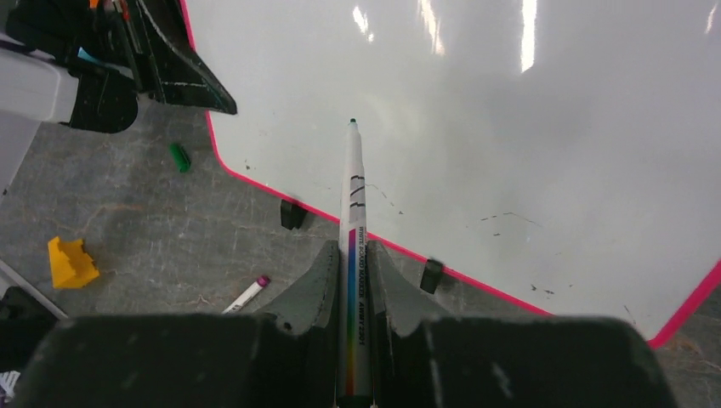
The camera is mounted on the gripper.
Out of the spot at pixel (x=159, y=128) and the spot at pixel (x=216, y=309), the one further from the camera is the spot at pixel (x=159, y=128).
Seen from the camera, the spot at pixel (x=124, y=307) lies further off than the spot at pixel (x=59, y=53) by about 0.10 m.
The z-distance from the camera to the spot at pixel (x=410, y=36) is 0.23 m.
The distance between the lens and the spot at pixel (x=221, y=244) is 0.42 m.
